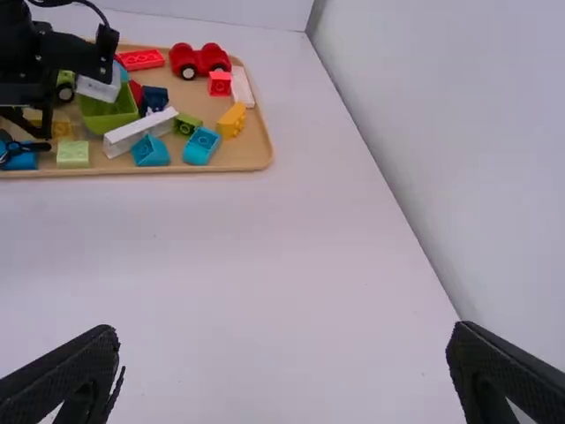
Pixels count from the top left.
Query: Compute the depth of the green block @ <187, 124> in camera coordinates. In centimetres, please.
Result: ~46.4 cm
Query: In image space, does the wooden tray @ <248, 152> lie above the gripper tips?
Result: yes
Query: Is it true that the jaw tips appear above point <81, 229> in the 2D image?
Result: no
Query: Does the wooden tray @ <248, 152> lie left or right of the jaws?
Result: left
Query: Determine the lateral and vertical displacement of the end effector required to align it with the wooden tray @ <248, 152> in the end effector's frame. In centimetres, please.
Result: left 5.3 cm; down 6.3 cm
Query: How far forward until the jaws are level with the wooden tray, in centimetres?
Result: ~41.9 cm
